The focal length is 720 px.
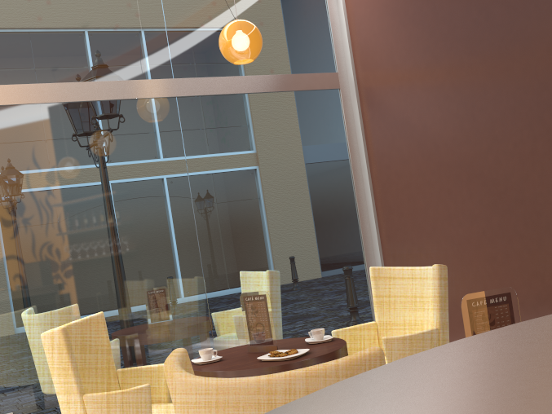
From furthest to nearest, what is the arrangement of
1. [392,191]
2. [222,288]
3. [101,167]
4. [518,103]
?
[392,191] > [222,288] > [101,167] > [518,103]

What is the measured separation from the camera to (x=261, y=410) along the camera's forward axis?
1.62 m

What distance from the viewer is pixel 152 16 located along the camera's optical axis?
570 centimetres

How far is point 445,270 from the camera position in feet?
13.2

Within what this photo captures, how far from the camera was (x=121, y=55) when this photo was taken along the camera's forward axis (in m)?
5.54

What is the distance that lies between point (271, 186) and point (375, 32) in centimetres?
155

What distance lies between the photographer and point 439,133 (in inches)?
220

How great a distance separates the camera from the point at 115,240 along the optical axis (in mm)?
5361

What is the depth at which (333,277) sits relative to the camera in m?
6.22

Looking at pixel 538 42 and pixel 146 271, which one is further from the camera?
pixel 146 271

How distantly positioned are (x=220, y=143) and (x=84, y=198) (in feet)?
3.95

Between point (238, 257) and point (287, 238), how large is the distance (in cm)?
48

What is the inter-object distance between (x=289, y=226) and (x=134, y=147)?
4.79 feet

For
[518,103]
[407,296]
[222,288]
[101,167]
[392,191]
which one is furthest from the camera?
[392,191]

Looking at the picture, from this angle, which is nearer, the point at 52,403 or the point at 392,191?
the point at 52,403

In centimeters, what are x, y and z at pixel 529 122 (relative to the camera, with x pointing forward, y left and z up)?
(480, -165, 54)

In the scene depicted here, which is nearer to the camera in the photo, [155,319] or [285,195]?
[155,319]

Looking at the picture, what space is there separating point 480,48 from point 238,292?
2558 millimetres

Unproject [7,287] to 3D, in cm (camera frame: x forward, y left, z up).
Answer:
(496, 187, -56)

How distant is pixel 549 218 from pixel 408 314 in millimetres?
1148

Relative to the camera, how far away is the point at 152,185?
18.2 feet

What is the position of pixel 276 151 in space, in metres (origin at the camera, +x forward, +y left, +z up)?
(6.09, -0.01, 0.46)

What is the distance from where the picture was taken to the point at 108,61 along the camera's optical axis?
5.49 metres
